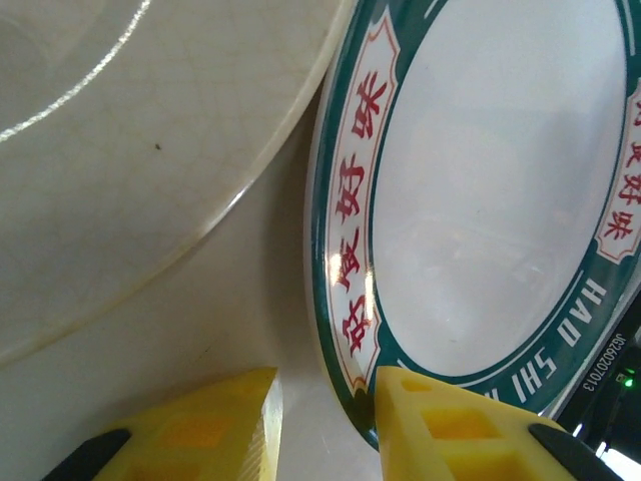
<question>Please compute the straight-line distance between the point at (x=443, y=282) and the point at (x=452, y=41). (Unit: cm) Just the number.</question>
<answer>6.6</answer>
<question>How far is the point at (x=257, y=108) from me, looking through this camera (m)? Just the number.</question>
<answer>0.059</answer>
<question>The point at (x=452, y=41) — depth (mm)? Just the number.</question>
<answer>94</answer>
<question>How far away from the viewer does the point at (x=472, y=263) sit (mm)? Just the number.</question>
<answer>126</answer>
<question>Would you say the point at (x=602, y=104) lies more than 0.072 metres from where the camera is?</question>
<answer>Yes.</answer>
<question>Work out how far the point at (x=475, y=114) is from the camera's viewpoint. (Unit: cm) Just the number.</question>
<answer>10.8</answer>
